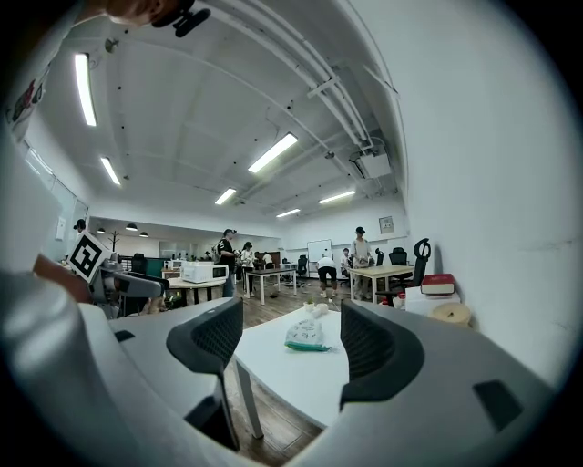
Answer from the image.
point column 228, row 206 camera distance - 17.4ft
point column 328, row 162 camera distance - 10.9ft
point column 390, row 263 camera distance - 13.0ft
